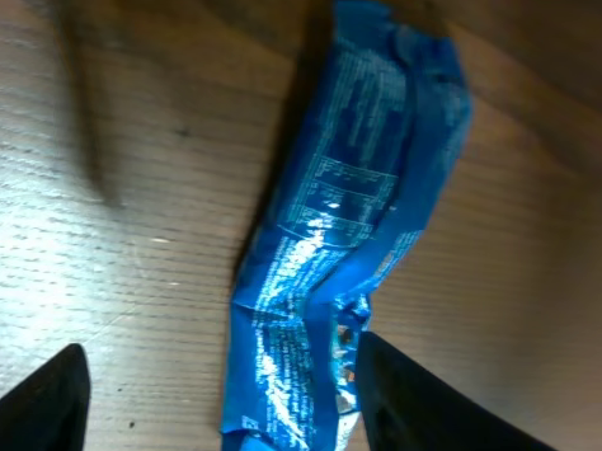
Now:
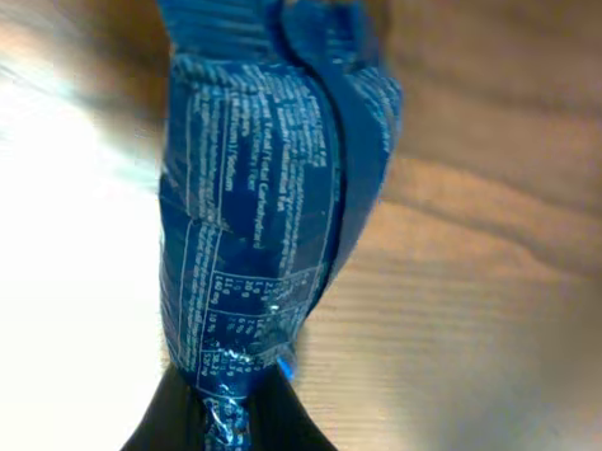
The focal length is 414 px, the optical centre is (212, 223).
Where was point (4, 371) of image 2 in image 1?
[45, 257]
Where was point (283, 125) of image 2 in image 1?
moved
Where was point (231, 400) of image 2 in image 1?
moved
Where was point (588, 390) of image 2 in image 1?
[573, 301]
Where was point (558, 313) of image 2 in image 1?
[554, 209]
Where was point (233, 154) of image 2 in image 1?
moved
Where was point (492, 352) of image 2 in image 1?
[501, 252]
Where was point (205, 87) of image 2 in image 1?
moved
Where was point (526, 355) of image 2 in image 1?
[528, 257]
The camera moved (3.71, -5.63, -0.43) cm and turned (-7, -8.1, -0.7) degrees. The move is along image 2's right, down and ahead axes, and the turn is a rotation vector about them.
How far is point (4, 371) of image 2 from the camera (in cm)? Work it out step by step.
Same point in image 1: (45, 257)
Lens distortion: small
Corrected for the turn = (45, 257) rotated by (7, 8.1, 0.7) degrees = (110, 204)
Disparity in y = 204 - 371 = -167 px
Pixels from centre = 204 - 223 = -19 px
Depth = (focal length * move down - pixels from centre * move ahead) / disparity = (414 * (-5.63) - (-19) * (-0.43)) / (-167) = (-2330.82 - 8.17) / (-167) = -2338.99 / (-167) = 14.0 cm
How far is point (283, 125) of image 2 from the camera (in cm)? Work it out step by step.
Same point in image 1: it moved, so can't triangulate
Depth by eye ~ 6.1 cm
